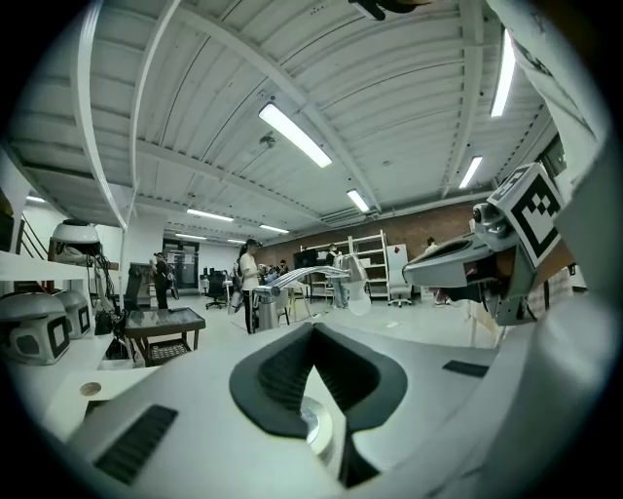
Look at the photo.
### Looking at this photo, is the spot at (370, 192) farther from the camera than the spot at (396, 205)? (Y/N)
N.

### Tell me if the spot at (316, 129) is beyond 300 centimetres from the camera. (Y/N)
N.

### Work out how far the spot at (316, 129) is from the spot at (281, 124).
54 centimetres or so.

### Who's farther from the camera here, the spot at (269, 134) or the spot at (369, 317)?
The spot at (369, 317), by depth.

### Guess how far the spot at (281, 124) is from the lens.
That's 126 centimetres.

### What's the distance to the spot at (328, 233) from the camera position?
It's roughly 528 centimetres from the lens.

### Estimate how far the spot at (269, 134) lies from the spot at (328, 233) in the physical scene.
Somewhere around 409 centimetres.

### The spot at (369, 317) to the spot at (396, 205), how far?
It comes to 352 centimetres.

